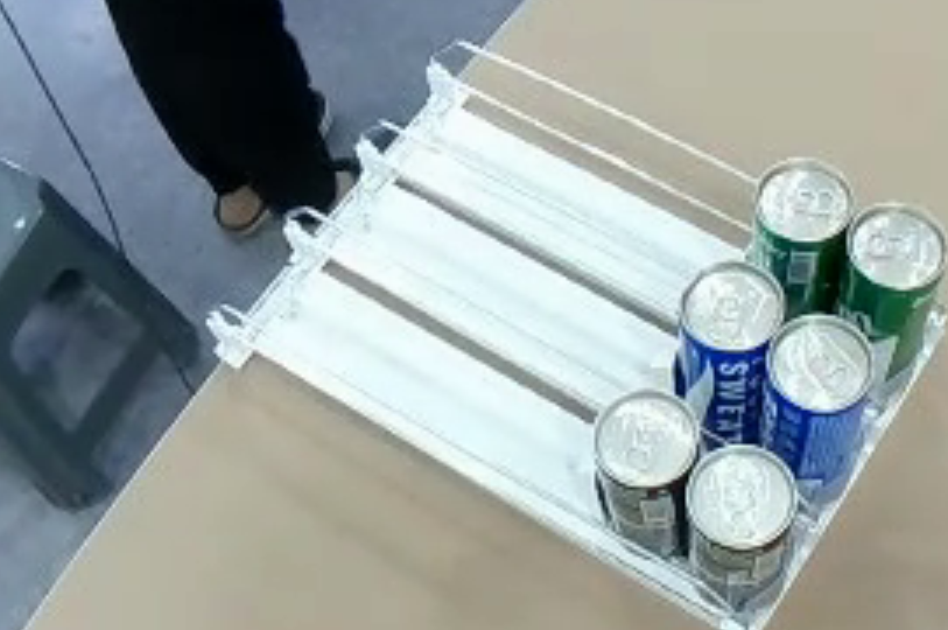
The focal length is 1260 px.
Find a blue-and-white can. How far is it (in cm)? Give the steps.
Location: (732, 306)
Edge pixels: (681, 350), (768, 356)
Size in pixels = √((768 − 681)² + (356 − 350)²) = 87 px
True size ≈ 4.2 cm
Distance from the camera = focal length × true size / size in pixels = 1260 × 4.2 / 87 = 60.8 cm
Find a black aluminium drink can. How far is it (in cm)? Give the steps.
Location: (645, 428)
Edge pixels: (596, 463), (686, 476)
Size in pixels = √((686 − 596)² + (476 − 463)²) = 91 px
True size ≈ 4.3 cm
Distance from the camera = focal length × true size / size in pixels = 1260 × 4.3 / 91 = 59.5 cm
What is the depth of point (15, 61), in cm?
203.9
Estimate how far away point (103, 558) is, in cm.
72.0
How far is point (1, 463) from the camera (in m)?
1.736
